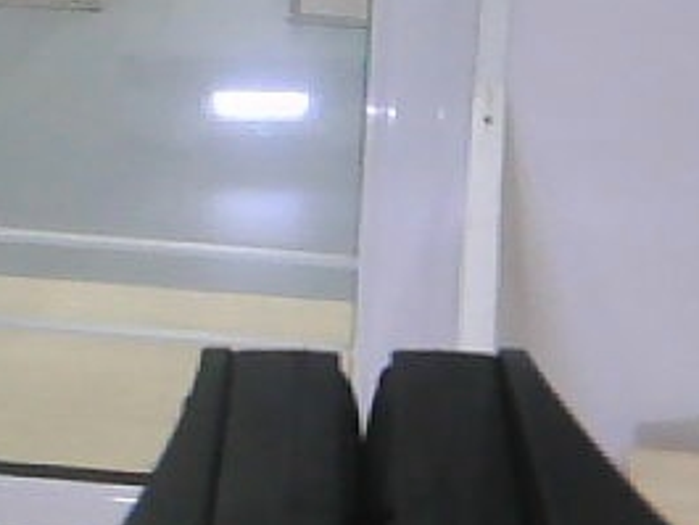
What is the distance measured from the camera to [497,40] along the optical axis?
122.5 cm

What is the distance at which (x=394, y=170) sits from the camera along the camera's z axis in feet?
4.205

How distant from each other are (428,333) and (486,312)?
0.074m

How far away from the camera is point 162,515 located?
0.095 meters

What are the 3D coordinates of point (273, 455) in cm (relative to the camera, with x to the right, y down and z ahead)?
(-0.6, 1.4, 10.0)

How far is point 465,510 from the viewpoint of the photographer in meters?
0.094

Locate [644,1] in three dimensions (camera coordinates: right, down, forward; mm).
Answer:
(279, -246, 1214)

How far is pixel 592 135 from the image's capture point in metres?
1.256

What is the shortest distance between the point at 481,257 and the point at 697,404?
0.295 metres

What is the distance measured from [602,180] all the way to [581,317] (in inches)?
5.75

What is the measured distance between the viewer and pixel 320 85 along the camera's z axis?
4.164 ft

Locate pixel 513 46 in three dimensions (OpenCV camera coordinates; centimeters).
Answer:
(15.5, -20.5, 122.3)

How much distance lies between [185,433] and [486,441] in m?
0.026

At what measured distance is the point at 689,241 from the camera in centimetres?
129.9

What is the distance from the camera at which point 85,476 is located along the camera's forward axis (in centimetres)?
147.9

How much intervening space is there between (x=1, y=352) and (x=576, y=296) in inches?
24.09

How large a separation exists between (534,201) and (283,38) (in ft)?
0.963

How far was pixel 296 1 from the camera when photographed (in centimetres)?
123.9
